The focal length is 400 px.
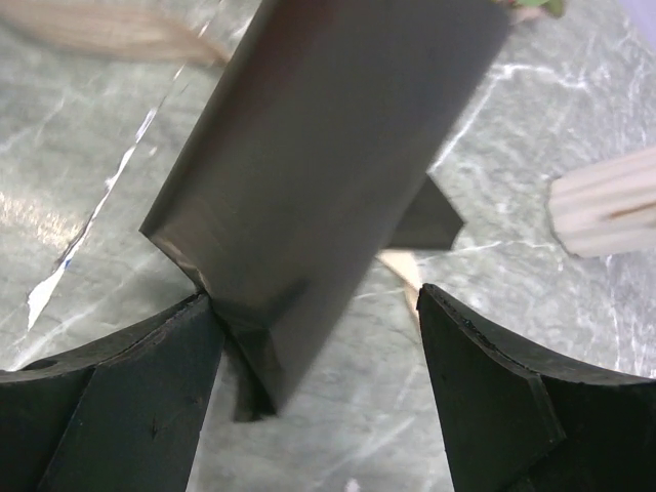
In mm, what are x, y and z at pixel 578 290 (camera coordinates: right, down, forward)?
(224, 43, 368)

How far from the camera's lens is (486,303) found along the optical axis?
0.30m

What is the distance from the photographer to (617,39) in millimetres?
517

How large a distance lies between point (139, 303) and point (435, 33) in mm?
179

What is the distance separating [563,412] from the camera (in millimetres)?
55

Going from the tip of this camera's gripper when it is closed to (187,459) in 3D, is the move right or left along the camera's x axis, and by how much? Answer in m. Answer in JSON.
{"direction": "left", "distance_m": 0.036}

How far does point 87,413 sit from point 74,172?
0.14 metres

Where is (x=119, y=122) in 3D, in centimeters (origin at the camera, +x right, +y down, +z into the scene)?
(-10.1, -5.7, 18.7)

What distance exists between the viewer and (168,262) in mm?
189

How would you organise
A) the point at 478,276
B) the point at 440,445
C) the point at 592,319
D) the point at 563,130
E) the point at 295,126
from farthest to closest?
the point at 563,130
the point at 592,319
the point at 478,276
the point at 440,445
the point at 295,126

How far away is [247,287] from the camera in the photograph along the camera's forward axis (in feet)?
0.45

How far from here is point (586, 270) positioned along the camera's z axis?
0.38m

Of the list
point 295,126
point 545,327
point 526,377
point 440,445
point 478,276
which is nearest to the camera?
point 526,377

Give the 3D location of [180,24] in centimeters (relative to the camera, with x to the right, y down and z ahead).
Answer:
(-8.2, -11.6, 21.1)

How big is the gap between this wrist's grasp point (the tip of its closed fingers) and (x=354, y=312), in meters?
0.09

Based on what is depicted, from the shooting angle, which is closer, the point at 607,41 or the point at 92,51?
the point at 92,51

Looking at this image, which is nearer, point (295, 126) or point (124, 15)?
point (295, 126)

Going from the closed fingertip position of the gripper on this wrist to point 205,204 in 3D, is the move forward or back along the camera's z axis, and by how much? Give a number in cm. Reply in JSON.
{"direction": "back", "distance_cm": 2.0}

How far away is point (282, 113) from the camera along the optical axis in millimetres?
141

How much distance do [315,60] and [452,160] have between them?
18.8 cm

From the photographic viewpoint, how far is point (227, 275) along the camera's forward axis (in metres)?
0.13

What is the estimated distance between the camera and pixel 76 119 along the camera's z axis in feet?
0.58

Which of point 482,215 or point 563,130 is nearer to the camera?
point 482,215

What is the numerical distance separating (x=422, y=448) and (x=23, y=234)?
238mm

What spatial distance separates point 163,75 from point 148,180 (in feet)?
0.19

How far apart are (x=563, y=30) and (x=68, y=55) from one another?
480 mm

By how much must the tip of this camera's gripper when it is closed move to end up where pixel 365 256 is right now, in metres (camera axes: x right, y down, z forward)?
(0.018, -0.013, 0.027)
